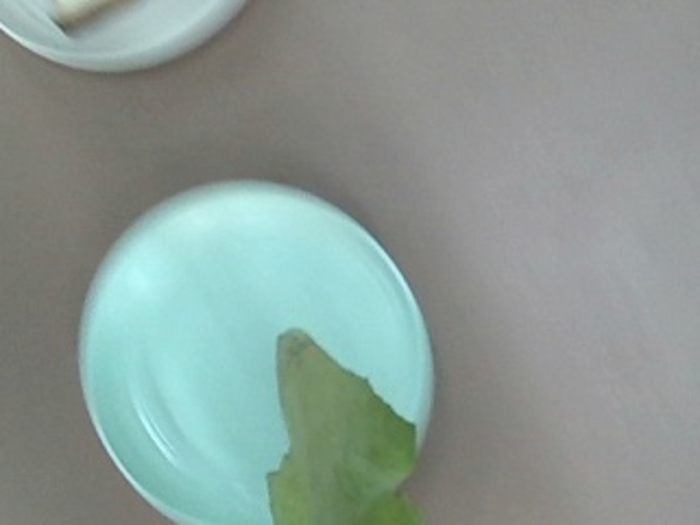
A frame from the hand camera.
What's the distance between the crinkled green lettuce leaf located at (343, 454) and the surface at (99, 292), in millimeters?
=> around 353 millimeters
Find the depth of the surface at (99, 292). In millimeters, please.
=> around 485 millimeters
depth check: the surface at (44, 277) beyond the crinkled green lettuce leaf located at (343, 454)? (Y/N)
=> Y
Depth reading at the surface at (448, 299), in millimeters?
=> around 476 millimeters
